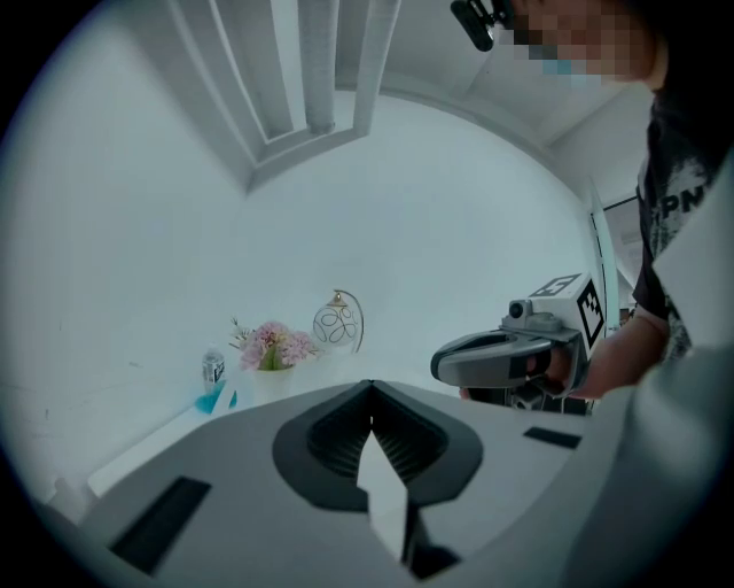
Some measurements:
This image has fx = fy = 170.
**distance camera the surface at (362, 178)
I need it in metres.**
0.690 m from the camera.

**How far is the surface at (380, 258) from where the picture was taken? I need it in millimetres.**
Depth: 674 mm.

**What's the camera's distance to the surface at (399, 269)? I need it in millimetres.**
Roughly 681 mm from the viewpoint.

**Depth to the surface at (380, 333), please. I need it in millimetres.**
It's 652 mm away.

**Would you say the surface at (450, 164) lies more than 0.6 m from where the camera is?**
Yes.

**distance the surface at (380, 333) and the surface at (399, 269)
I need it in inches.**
Roughly 10.4 in in a straight line.

